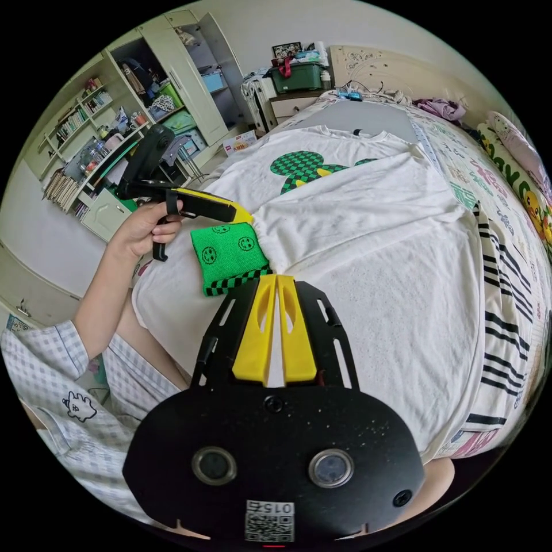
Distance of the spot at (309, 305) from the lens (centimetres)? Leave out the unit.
9.1
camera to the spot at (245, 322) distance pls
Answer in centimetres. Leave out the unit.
8.1
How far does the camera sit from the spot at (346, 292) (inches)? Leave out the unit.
8.3
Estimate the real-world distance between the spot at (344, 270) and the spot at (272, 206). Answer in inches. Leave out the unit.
7.1
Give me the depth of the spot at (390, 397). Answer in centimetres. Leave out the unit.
14.0
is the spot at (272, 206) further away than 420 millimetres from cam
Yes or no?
no
